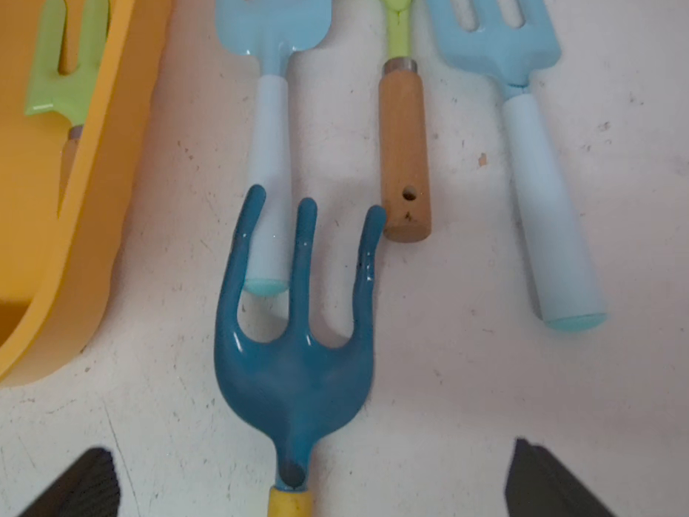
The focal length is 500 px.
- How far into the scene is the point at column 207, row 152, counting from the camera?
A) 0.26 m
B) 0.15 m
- A
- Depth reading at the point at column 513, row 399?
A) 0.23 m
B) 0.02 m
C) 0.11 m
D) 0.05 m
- A
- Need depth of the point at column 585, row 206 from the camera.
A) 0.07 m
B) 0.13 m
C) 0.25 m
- C
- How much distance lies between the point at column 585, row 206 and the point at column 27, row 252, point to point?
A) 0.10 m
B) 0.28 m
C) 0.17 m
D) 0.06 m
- B
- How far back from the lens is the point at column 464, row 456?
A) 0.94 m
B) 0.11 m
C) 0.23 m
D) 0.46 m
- C
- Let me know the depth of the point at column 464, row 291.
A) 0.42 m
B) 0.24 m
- B
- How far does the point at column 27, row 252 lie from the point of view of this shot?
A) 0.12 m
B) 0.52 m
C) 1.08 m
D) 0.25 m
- D
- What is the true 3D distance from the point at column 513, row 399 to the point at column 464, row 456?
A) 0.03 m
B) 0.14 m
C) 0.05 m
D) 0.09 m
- A
